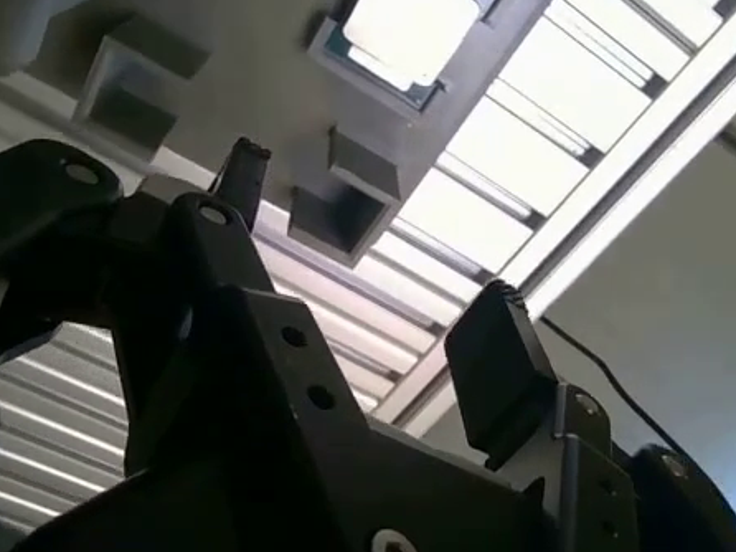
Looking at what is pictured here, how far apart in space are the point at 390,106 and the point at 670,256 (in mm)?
1195

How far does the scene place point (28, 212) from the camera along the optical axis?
3.35 inches

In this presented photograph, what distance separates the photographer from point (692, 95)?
0.29 metres

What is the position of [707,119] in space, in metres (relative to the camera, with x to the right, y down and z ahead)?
(0.153, -0.070, 0.295)

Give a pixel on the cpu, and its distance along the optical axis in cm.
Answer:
[406, 19], 24.7 cm

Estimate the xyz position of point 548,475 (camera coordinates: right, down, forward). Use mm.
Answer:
(26, 29, 95)

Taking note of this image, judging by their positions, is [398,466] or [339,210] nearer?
[398,466]

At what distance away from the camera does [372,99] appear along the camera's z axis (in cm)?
27.8

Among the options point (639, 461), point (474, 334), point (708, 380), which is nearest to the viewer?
point (639, 461)

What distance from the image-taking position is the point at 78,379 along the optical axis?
36.6cm

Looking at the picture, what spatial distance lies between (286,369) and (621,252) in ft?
4.35

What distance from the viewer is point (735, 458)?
1641mm

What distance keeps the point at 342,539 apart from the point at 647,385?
158.6 cm

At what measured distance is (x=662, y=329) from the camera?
1.41 meters

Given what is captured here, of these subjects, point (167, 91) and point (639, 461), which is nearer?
point (639, 461)

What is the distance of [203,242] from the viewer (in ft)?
0.32

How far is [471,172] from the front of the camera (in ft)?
1.01

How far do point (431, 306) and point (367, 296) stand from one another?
3.5 centimetres
